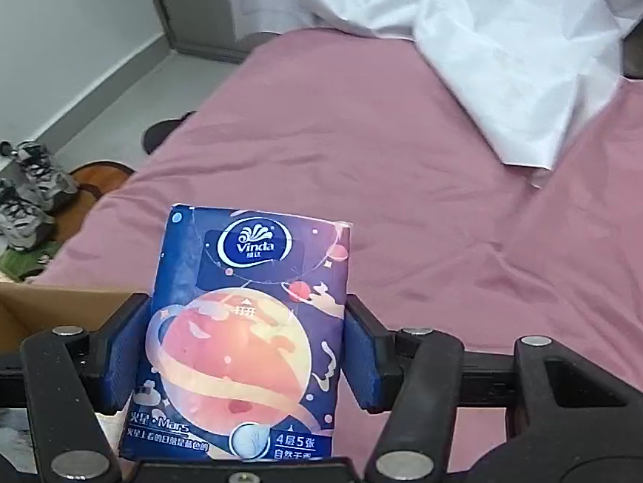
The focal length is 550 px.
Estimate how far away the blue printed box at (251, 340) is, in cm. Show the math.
Real span ~ 4.2 cm
Edge pixels: (147, 331), (339, 348)
Span in the image = sqrt((339 - 147)**2 + (348 - 331)**2) = 193 px
Depth = focal length * real span / span in the image = 550 * 4.2 / 193 = 12.0 cm
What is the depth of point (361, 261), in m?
0.41
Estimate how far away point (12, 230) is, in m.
1.21
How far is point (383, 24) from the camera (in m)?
0.62
